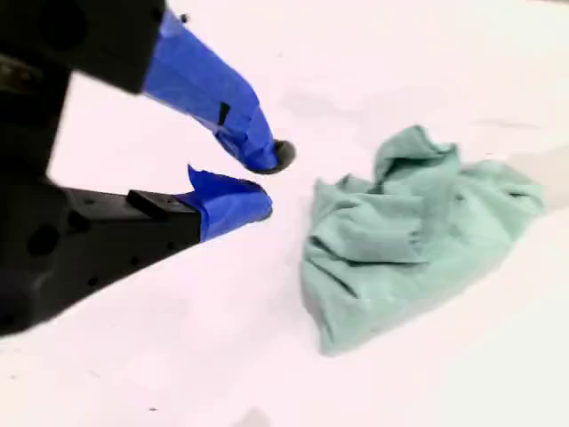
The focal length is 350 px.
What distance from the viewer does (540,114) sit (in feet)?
0.70
